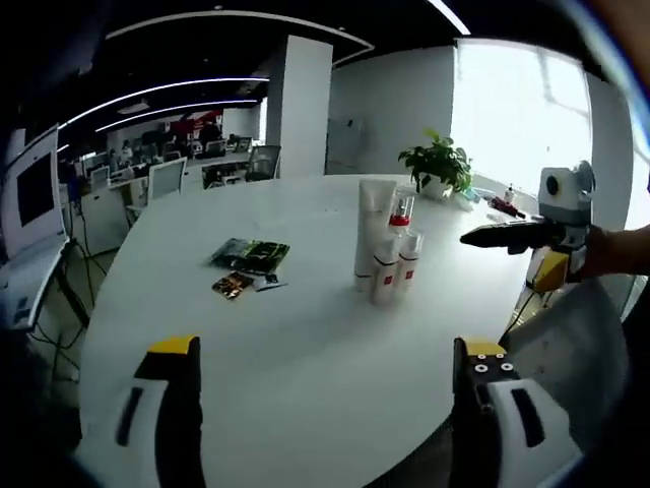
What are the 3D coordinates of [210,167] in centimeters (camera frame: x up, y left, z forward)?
(84.7, 131.1, 200.7)

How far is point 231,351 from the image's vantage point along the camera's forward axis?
0.767 feet

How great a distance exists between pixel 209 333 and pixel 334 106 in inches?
161.22

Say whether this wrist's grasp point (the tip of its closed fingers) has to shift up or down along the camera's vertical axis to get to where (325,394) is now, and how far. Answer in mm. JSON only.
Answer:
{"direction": "down", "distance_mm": 118}

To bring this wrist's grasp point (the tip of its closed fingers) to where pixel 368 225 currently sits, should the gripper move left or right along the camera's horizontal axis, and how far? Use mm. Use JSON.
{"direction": "right", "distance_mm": 59}

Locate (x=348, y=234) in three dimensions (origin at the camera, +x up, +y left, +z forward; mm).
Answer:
(25, -52, 559)

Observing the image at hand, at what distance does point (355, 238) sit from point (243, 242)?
0.278 metres

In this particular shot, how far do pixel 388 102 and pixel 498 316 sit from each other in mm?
3174

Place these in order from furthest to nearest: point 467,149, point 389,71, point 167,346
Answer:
point 389,71, point 467,149, point 167,346

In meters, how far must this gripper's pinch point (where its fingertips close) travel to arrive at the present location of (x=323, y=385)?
0.140

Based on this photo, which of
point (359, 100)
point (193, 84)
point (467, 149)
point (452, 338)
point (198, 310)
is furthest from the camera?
point (193, 84)

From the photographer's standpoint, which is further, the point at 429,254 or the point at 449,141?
the point at 449,141

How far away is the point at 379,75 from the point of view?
2.476 metres

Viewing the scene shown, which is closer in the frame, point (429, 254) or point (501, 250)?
point (429, 254)

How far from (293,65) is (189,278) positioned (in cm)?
303.8

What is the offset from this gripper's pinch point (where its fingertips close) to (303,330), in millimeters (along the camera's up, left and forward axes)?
(-71, 33, 155)

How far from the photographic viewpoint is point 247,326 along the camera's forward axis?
275 millimetres

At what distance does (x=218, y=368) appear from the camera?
8.17 inches

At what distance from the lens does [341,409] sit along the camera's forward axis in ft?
0.594

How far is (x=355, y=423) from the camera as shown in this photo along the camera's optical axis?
0.542 feet

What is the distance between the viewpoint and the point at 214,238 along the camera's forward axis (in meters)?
0.497

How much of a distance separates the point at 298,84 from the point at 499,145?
2620 millimetres

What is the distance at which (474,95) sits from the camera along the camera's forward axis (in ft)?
5.202

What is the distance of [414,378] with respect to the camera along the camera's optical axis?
212mm

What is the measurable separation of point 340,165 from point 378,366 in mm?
3627

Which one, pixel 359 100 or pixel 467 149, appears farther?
pixel 359 100

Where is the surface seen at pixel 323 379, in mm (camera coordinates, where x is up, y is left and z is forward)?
(-159, 6, 214)
